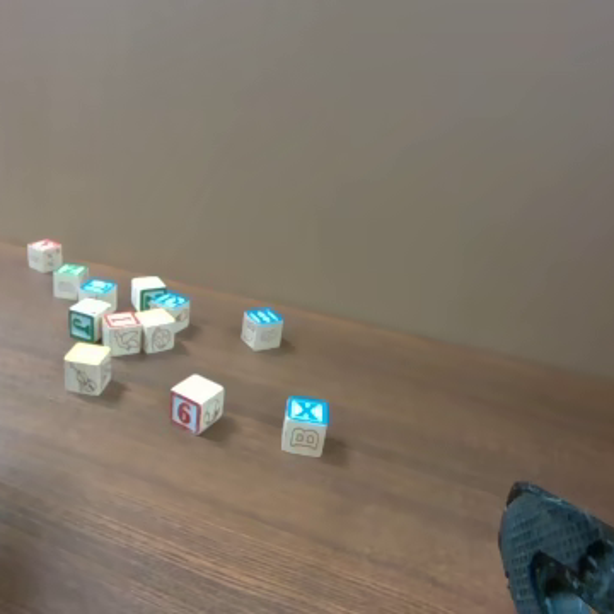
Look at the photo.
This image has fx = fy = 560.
What depth would a depth sensor at the camera report for the cube located at (196, 393)? (in metres) Digits only.
0.41

What's the left-right separation from the fingertips to the cube located at (196, 393)? (in metres)
0.03 to the left

